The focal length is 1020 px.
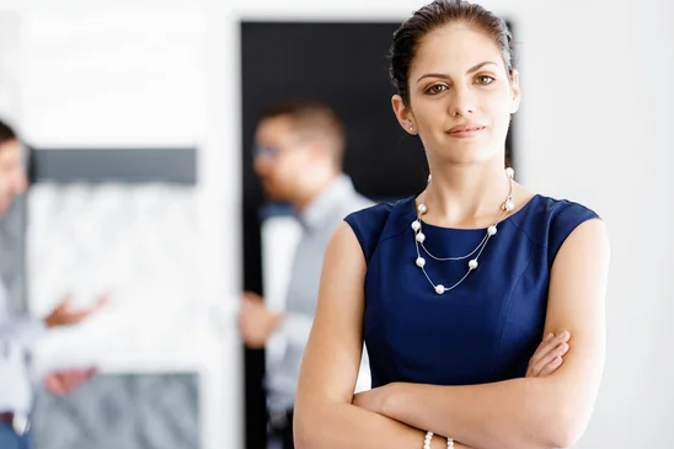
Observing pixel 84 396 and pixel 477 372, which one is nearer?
pixel 477 372

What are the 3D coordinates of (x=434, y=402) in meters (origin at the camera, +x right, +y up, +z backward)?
(0.16, -0.29, -1.68)

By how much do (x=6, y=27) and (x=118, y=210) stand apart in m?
0.81

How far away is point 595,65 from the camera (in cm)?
402

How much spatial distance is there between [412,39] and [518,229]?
15.0 inches

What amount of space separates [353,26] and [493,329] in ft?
8.12

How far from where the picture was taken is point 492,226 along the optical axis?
177 centimetres

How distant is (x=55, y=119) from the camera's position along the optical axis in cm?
388

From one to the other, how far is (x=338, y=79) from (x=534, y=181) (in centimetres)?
86

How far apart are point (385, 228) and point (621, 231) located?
2367mm

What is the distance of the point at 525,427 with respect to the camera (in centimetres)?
164

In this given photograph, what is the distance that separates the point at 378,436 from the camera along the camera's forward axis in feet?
5.62

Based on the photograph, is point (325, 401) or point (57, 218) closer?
point (325, 401)

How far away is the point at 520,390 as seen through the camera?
1644 millimetres

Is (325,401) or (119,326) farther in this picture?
(119,326)

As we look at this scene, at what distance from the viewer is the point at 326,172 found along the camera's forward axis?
392 centimetres

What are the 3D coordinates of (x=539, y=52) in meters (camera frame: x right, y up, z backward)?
(0.79, 0.68, -4.01)

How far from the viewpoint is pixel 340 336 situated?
182cm

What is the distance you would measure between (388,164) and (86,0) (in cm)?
131

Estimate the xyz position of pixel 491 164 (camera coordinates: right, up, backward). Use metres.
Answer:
(0.27, 0.11, -1.78)

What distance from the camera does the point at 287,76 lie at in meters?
3.93
